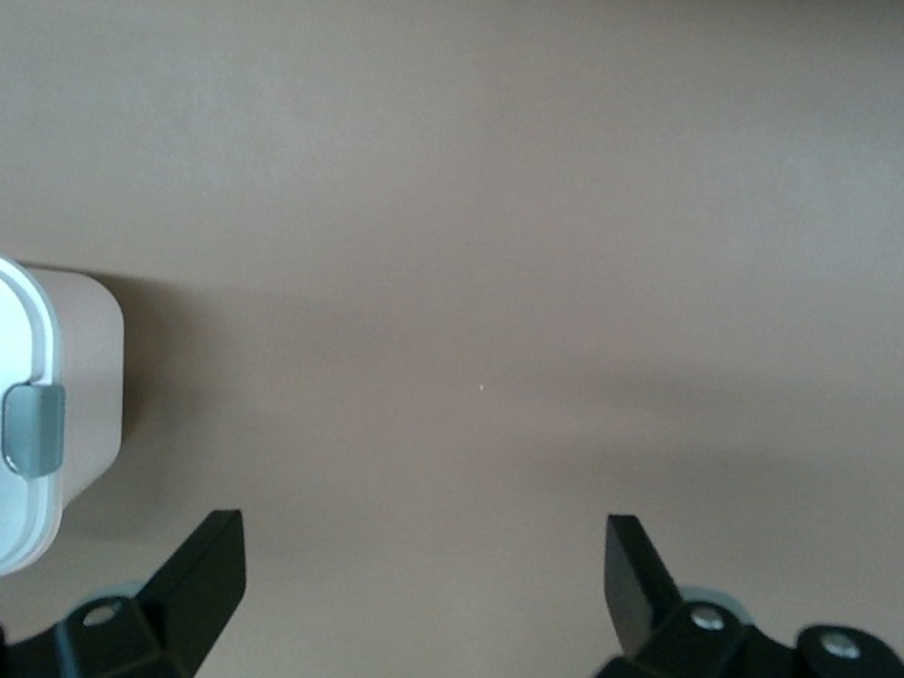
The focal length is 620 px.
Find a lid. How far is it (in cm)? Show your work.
Location: (10, 360)
Opposite edges: (11, 263), (11, 570)
Apparent span = 570 − 263 = 307 px
True span ≈ 22.2 cm
Distance from the camera = focal length × true span / apparent span = 620 × 22.2 / 307 = 44.8 cm
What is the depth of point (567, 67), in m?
0.534
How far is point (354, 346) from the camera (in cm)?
56.9
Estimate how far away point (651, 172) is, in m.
0.548
